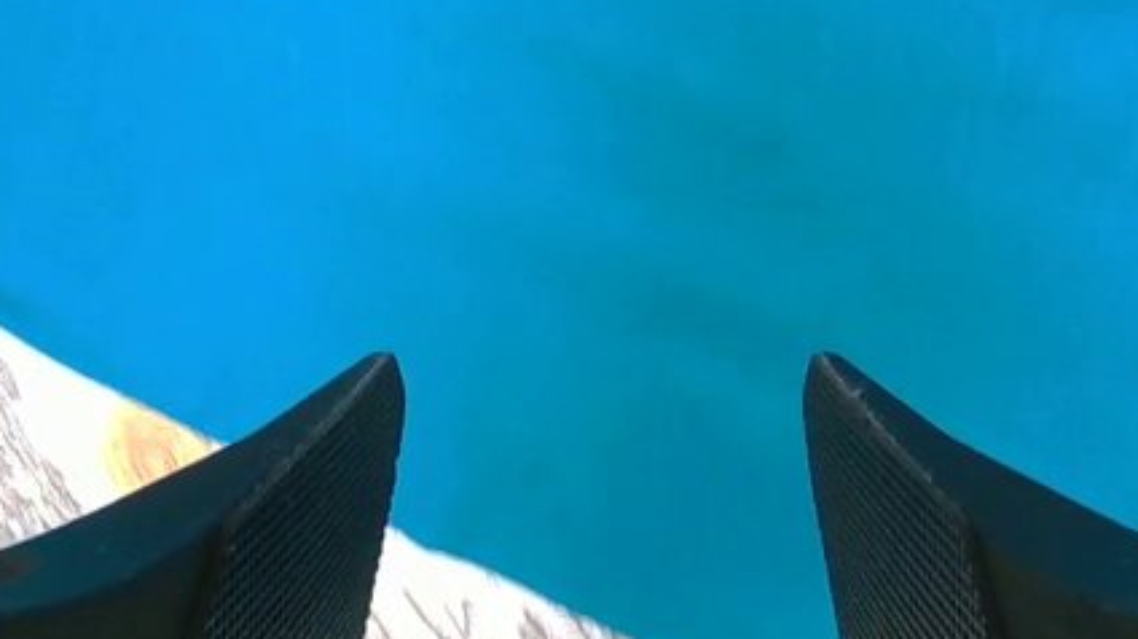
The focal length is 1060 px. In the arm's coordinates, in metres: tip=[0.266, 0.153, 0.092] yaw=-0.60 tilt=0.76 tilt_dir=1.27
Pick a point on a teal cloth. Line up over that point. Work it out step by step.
Teal cloth: at (599, 1)
Going straight down, the gripper lands at: (706, 277)
Gap right in the image ≈ -0.023 m
Gap up in the image ≈ 0.057 m
Image right, in the arm's axes = (cos(yaw), sin(yaw)) = (cos(-0.60), sin(-0.60)) = (0.825, -0.565)
Image up, in the arm's axes = (-sin(yaw), cos(yaw)) = (0.565, 0.825)
Move = gap right · image right + gap up · image up = -0.023 · (0.825, -0.565) + 0.057 · (0.565, 0.825) = (0.013, 0.060) m
Goal = tip + move = (0.266, 0.153) + (0.013, 0.060) = (0.279, 0.213) m
Distance to move = √(0.013² + 0.060²) = 0.061 m
Lined up before moving (within 0.02 m)? 0.061 ≥ 0.02, so no
